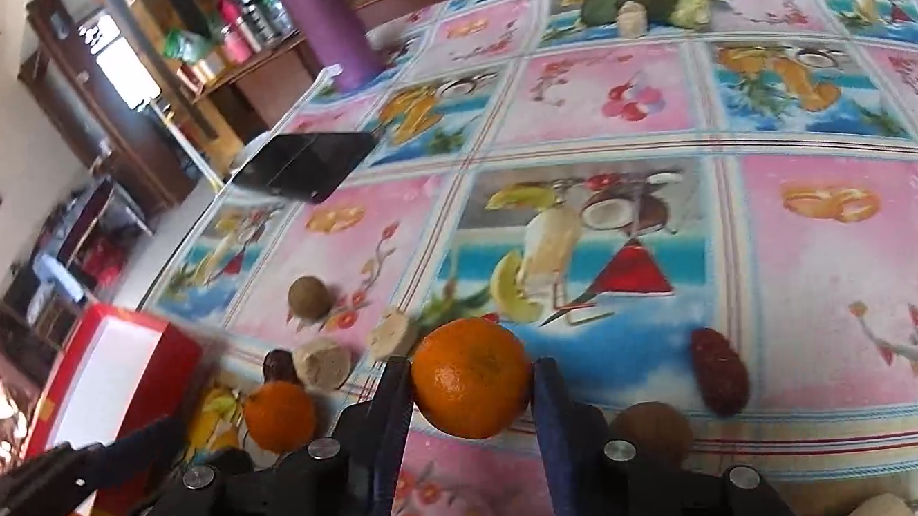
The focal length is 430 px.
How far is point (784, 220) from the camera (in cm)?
14.3
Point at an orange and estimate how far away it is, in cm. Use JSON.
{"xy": [471, 370], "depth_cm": 10.8}
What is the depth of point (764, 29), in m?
0.240
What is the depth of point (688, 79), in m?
0.230
